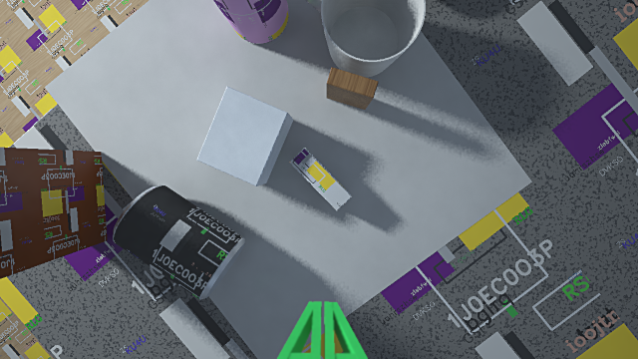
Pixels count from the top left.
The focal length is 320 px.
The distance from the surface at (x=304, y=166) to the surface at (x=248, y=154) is 0.058 meters.
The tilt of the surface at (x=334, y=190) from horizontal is 0°.
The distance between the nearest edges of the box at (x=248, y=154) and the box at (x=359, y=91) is 0.044 meters.
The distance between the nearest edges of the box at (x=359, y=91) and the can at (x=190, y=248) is 0.176 meters.
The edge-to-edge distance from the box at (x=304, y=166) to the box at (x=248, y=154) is 0.018 meters.
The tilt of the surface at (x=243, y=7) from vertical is 0°.
